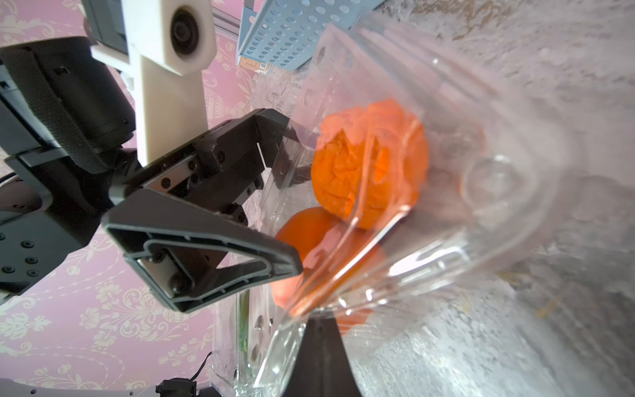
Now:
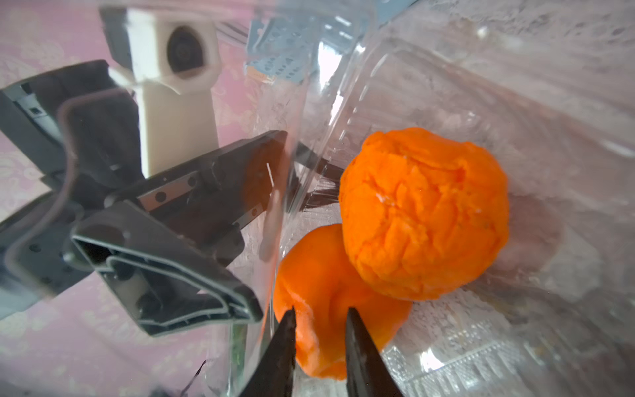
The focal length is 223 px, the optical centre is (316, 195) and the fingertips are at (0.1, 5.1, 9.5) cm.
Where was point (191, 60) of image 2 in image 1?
[189, 41]
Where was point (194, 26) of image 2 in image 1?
[194, 6]
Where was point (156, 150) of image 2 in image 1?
[154, 135]
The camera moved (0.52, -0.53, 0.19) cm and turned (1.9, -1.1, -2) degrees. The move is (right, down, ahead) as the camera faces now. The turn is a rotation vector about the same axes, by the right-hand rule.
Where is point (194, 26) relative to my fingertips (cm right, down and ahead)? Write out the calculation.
In image 1: (194, 6)
Lens distortion: small, but non-square pixels can throw off triangulation
Depth ≈ 10.7 cm
Right of the camera ≈ -5.9 cm
Down from the camera ≈ -7.6 cm
From the fingertips = (right, down, depth) − fingertips = (-5.9, -7.6, 10.7) − (0.1, 5.1, 9.5) = (-6.0, -12.7, 1.2) cm
Between the fingers? no
